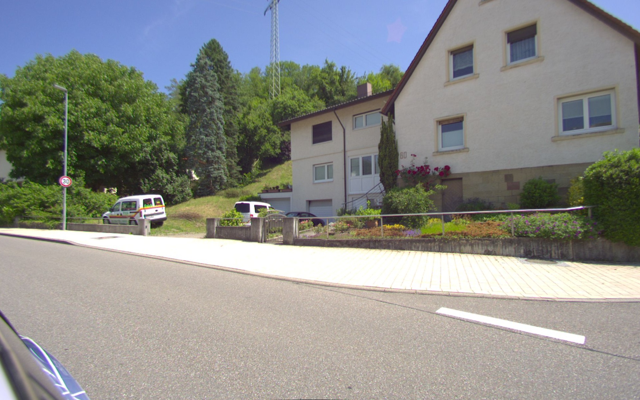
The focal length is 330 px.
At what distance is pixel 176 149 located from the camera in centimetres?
3060

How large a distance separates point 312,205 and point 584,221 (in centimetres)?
1626

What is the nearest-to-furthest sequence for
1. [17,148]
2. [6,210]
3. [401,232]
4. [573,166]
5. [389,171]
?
1. [401,232]
2. [573,166]
3. [389,171]
4. [6,210]
5. [17,148]

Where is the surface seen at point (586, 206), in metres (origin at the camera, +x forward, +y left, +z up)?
(9.73, -7.93, -0.20)

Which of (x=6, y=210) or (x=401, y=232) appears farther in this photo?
(x=6, y=210)

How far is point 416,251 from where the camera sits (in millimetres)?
9388

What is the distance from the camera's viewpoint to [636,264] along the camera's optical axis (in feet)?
24.8

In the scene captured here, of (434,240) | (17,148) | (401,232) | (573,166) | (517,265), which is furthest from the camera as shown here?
(17,148)

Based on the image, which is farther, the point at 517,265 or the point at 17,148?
the point at 17,148

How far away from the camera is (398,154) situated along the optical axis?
1506 cm

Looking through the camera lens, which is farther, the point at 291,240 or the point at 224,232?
the point at 224,232

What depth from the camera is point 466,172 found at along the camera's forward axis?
1307 centimetres

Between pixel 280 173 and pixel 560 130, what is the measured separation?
27750mm

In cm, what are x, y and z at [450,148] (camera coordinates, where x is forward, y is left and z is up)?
(1372, -560, 203)

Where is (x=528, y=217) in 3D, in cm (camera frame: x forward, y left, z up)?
(885, -568, -48)

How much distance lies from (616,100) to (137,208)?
865 inches

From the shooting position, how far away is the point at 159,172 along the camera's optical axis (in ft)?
90.8

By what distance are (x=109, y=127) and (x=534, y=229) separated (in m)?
29.7

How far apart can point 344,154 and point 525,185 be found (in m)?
10.8

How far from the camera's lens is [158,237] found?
14.9 metres

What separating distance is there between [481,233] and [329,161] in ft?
43.6

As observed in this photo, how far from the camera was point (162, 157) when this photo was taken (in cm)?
2805

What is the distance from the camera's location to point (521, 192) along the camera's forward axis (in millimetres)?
11842
